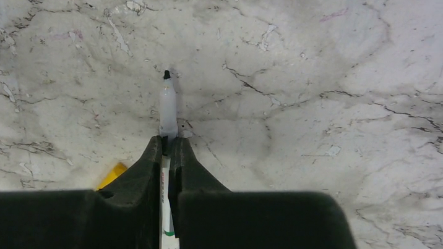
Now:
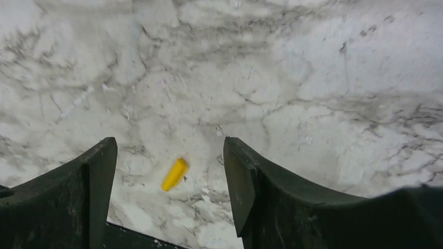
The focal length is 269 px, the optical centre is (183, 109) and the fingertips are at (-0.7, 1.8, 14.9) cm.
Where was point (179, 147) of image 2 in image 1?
[115, 149]
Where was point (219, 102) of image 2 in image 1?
[193, 84]
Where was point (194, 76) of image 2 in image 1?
[144, 29]
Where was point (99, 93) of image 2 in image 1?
out of view
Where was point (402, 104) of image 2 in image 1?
out of view
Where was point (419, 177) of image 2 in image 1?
out of view
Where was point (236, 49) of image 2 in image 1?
out of view
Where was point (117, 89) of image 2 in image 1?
out of view
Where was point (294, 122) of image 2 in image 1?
[320, 126]
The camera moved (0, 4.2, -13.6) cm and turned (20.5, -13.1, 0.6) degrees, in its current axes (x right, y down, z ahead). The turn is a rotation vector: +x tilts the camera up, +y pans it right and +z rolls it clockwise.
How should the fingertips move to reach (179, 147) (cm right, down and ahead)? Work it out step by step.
In image 1: (115, 149)
Lens distortion: small
Without the rotation = (115, 149) rotated by (-20.5, 13.1, -0.6) degrees = (175, 255)
Shift in y = 255 - 147 = 108 px
Pixels from centre = 255 - 109 = 146 px
Depth = (focal length * move down - pixels from centre * move ahead) / shift = (269 * 4.2 - 146 * (-13.6)) / 108 = (1129.8 - (-1985.6)) / 108 = 3115.4 / 108 = 28.8 cm
Right of the camera = (x - centre x) * depth / focal length = (179 - 183) * 28.8 / 269 = -0.4 cm
Down from the camera = (y - centre y) * depth / focal length = (147 - 109) * 28.8 / 269 = 4.1 cm
Offset = (right, down, depth) - fingertips = (-0.4, 4.1, 28.8) - (-0.7, 1.8, 14.9) = (0.3, 2.3, 13.9) cm
Is that point where the fingertips would close? no
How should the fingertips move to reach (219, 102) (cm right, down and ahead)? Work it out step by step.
In image 1: (193, 84)
Lens distortion: small
Without the rotation = (193, 84) rotated by (-20.5, 13.1, -0.6) degrees = (259, 183)
Shift in y = 183 - 102 = 81 px
Pixels from centre = 183 - 109 = 74 px
Depth = (focal length * move down - pixels from centre * move ahead) / shift = (269 * 4.2 - 74 * (-13.6)) / 81 = (1129.8 - (-1006.4)) / 81 = 2136.2 / 81 = 26.4 cm
Right of the camera = (x - centre x) * depth / focal length = (219 - 183) * 26.4 / 269 = 3.5 cm
Down from the camera = (y - centre y) * depth / focal length = (102 - 109) * 26.4 / 269 = -0.7 cm
Offset = (right, down, depth) - fingertips = (3.5, -0.7, 26.4) - (-0.7, 1.8, 14.9) = (4.2, -2.5, 11.5) cm
Is that point where the fingertips would close? no
